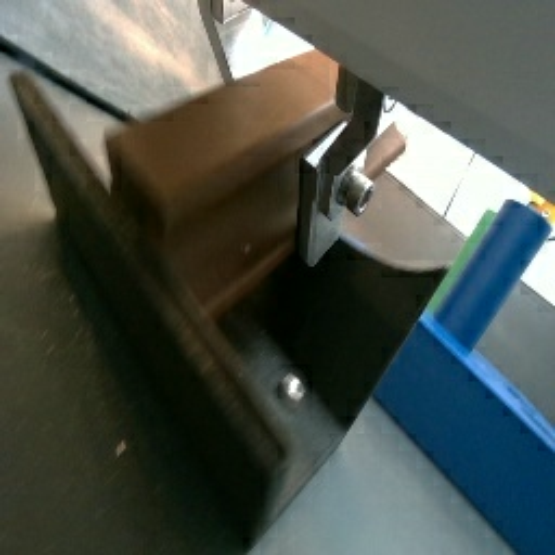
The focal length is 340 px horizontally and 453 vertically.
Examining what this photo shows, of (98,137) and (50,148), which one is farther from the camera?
(98,137)

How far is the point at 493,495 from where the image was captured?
199 millimetres

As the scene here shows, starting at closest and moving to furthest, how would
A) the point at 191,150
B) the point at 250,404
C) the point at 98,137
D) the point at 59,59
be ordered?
the point at 250,404, the point at 191,150, the point at 98,137, the point at 59,59

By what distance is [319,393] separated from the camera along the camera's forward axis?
0.15 meters

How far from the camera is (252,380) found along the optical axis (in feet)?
0.42

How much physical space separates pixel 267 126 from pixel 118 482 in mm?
79

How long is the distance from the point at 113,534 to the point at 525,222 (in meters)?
0.32

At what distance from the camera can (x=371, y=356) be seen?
5.68 inches

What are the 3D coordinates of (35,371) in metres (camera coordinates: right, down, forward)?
(-0.058, 0.018, 0.083)

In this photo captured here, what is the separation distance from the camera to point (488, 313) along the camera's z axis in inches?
11.24

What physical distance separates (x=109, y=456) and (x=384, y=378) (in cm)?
18.2

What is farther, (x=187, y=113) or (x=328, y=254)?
(x=328, y=254)

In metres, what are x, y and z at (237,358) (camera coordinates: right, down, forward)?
(-0.013, 0.024, 0.133)

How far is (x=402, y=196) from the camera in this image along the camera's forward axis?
57.2cm

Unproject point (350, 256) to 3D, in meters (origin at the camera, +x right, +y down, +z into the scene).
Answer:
(0.035, -0.007, 0.150)

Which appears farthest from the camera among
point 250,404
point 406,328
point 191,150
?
point 406,328

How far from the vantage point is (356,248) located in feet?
0.49

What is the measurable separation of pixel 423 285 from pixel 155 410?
106 mm

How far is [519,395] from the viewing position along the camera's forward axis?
340 millimetres

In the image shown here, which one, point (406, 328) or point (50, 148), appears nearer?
point (50, 148)

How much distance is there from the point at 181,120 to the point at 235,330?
0.246 feet

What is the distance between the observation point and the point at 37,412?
77mm
